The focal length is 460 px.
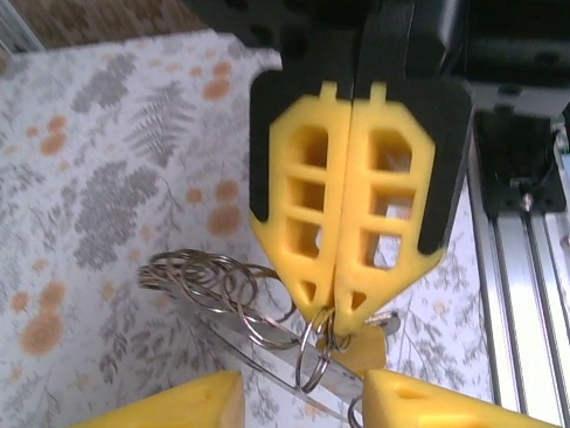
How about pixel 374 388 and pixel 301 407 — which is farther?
pixel 301 407

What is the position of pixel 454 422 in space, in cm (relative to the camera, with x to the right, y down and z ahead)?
(2.7, 3.3, 7.0)

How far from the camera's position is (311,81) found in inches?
4.24

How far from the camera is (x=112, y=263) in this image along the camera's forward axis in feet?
1.639

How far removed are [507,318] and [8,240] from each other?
1.822ft

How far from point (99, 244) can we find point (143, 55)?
0.337m

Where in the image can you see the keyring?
(314, 352)

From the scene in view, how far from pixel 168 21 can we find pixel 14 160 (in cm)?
34.0

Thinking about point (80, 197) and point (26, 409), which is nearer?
point (26, 409)

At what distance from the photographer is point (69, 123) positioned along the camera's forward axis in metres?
0.654

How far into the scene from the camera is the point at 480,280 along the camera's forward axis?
40.5 cm

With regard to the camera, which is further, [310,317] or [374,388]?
[310,317]

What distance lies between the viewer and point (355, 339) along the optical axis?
0.133m

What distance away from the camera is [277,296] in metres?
0.437

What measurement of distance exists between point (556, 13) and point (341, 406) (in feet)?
1.092

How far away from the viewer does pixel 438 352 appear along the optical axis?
0.376m

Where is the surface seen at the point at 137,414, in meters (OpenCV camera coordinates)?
(-0.024, 0.032, 0.073)

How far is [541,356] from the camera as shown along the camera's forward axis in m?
0.357
